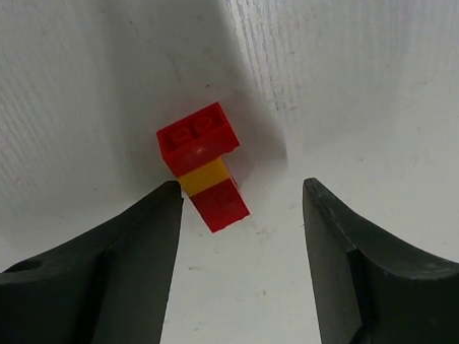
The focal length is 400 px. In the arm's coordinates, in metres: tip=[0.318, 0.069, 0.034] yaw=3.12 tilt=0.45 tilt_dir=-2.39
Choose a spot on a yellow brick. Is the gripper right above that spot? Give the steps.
Yellow brick: at (211, 173)
Spot straight below the gripper: (241, 189)
Error right in the picture ≈ -0.011 m
Error up in the picture ≈ 0.015 m
Picture right, in the arm's axes = (cos(yaw), sin(yaw)) = (cos(3.12), sin(3.12)) = (-1.000, 0.022)
Picture up, in the arm's axes = (-sin(yaw), cos(yaw)) = (-0.022, -1.000)
Move = error right · picture right + error up · picture up = -0.011 · (-1.000, 0.022) + 0.015 · (-0.022, -1.000) = (0.011, -0.015) m
Goal = tip + move = (0.318, 0.069) + (0.011, -0.015) = (0.329, 0.054) m
Distance to move = √(0.011² + (-0.015)²) = 0.019 m
Lined up (within 0.02 m)? 0.019 < 0.02, so yes
